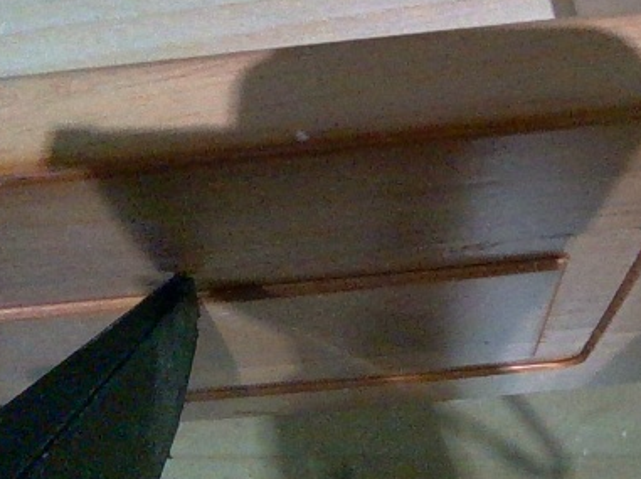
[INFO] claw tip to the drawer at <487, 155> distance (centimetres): 3.4
